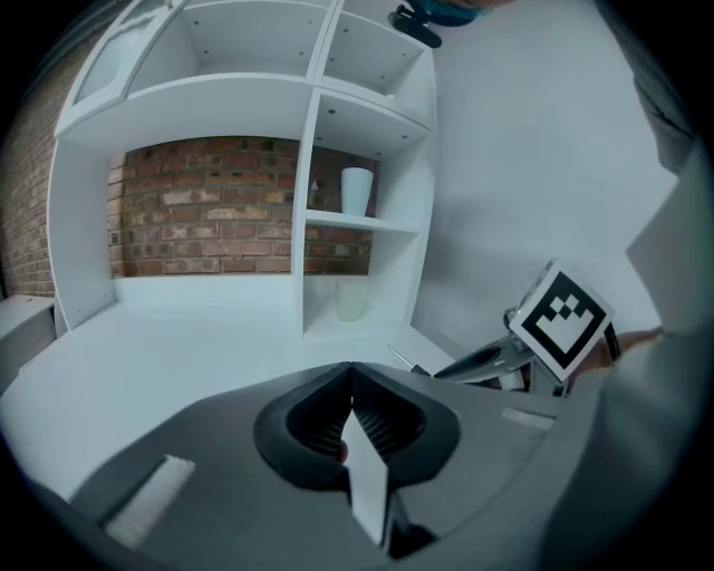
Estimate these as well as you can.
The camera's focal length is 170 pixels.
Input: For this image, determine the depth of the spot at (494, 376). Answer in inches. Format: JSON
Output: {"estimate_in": 5}
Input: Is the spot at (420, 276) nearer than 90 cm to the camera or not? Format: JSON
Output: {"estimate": true}
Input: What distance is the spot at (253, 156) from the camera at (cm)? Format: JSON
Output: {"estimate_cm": 43}
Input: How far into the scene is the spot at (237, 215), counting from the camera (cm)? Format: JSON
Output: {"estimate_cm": 47}
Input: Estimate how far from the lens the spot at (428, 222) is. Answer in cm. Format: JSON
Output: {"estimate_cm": 38}
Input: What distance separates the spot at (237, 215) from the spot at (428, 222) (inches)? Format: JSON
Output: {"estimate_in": 23}
